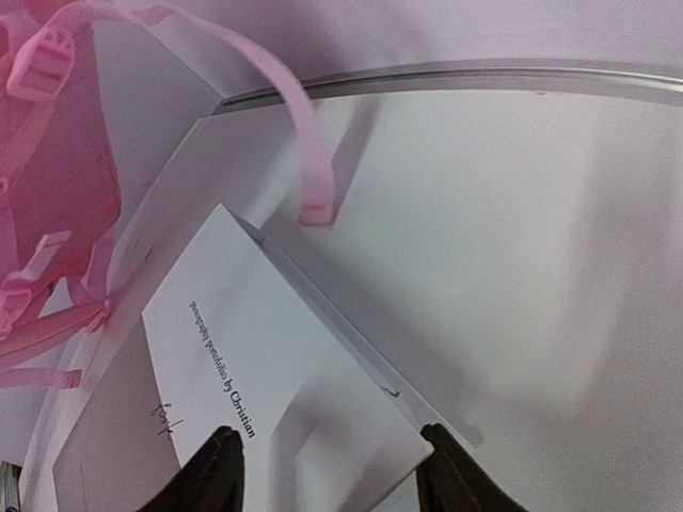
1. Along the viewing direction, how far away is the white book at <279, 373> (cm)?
12.4
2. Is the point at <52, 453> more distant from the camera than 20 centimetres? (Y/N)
Y.
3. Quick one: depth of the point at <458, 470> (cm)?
6.7
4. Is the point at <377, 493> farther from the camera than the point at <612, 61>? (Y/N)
N.
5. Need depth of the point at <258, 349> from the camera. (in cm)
13.6
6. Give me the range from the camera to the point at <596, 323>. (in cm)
9.9
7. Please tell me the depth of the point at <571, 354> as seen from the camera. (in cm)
10.0
